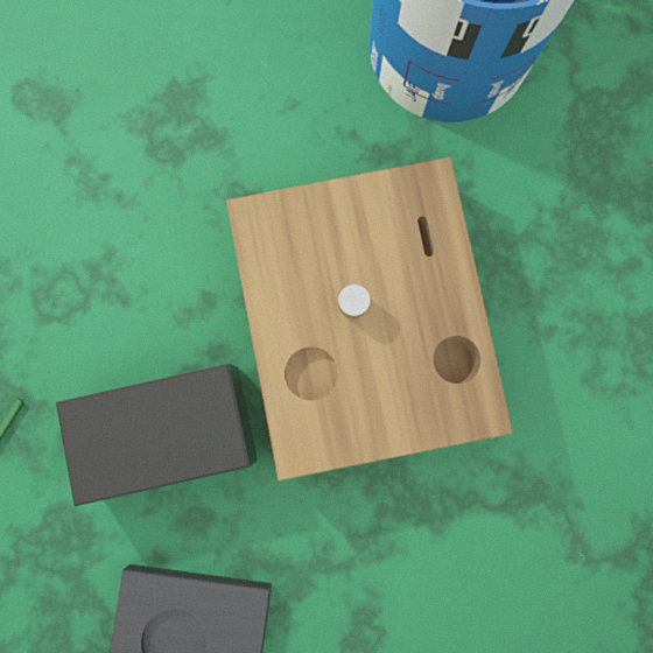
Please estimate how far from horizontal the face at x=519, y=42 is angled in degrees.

90°

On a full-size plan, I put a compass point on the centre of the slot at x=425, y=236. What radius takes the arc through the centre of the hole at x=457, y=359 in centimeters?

6.4 cm

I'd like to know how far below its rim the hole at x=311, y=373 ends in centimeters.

0.7 cm

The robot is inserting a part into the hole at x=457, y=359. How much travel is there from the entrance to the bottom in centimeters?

1.8 cm

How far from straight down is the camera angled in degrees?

6°

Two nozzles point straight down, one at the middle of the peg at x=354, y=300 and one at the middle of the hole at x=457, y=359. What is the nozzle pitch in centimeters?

5.8 cm

